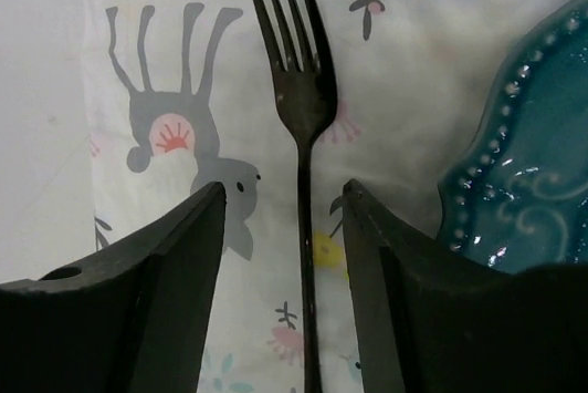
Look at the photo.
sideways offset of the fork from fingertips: 0.7 cm right
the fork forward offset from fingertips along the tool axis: 2.8 cm
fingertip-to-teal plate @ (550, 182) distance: 8.0 cm
